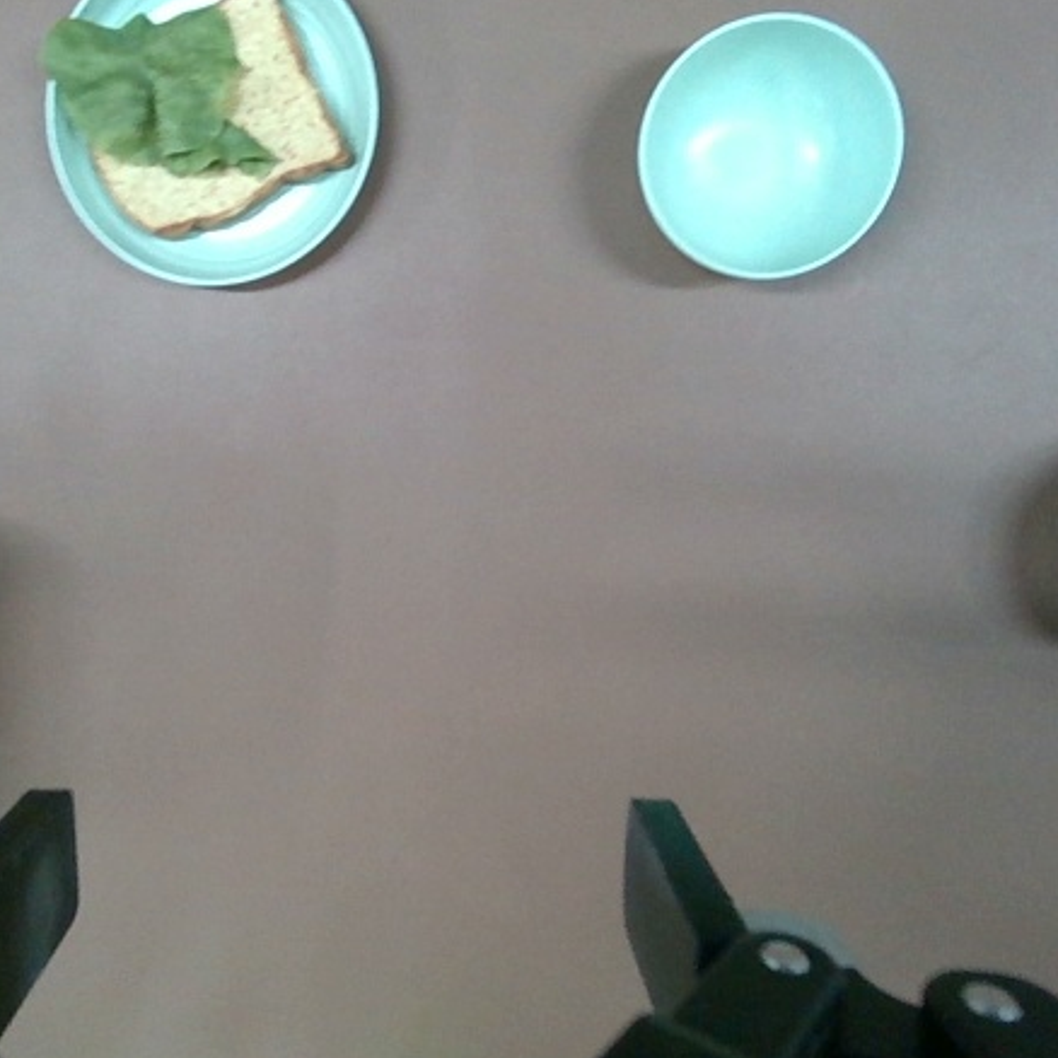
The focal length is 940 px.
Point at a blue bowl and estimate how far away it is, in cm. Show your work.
Location: (771, 129)
Opposite edges: (681, 55), (862, 236)
Span in the image = sqrt((862 - 681)**2 + (236 - 55)**2) = 256 px
Actual span ~ 13.6 cm
Distance from the camera = focal length * actual span / span in the image = 940 * 13.6 / 256 = 49.9 cm
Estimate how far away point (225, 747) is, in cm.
63.1
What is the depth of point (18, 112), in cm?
58.4
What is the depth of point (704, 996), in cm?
10.0
